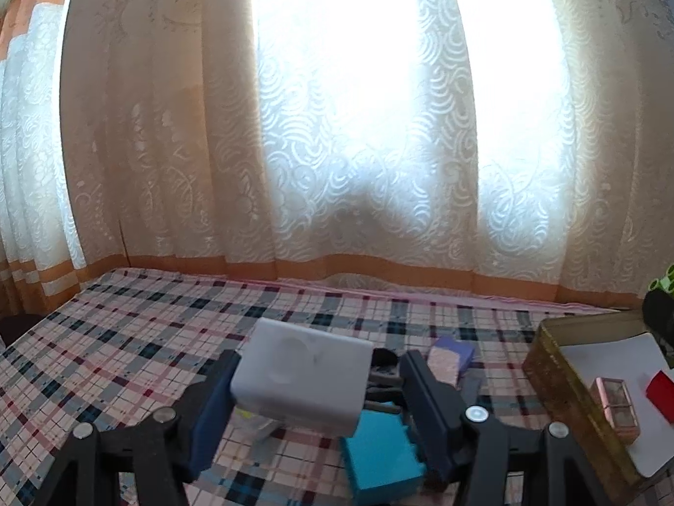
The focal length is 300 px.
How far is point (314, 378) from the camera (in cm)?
10.0
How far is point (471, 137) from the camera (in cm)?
28.1
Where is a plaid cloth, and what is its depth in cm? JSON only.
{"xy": [121, 351], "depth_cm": 28.2}
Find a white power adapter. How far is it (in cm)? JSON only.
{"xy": [298, 376], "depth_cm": 10.0}
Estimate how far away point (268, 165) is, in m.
0.346
